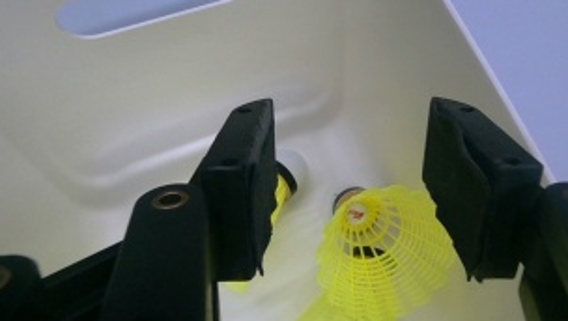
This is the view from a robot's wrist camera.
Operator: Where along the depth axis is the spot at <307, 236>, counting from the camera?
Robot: 9.8 inches.
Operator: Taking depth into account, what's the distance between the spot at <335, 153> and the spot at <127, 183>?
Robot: 5.1 inches.
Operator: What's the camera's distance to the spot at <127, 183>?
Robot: 10.1 inches.
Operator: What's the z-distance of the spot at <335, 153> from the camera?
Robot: 10.4 inches.
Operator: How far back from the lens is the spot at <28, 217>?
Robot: 8.7 inches.
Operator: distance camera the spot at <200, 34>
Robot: 8.3 inches.
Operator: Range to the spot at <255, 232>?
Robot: 3.3 inches.
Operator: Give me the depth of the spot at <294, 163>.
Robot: 10.2 inches.
